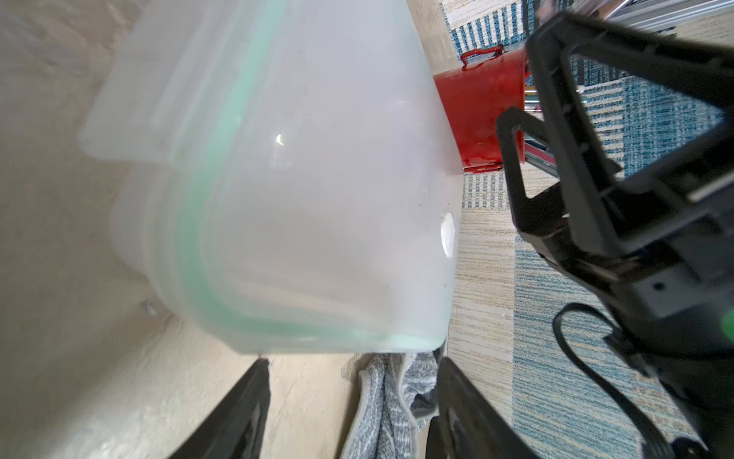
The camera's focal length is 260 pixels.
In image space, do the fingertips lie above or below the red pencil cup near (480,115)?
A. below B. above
A. below
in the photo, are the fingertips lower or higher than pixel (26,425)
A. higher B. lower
A. higher
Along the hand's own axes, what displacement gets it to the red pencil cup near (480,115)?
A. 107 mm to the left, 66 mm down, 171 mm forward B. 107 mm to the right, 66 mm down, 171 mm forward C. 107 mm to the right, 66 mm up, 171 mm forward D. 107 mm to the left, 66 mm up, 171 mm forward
C. 107 mm to the right, 66 mm up, 171 mm forward
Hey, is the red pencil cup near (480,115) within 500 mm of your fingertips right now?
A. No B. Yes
B. Yes
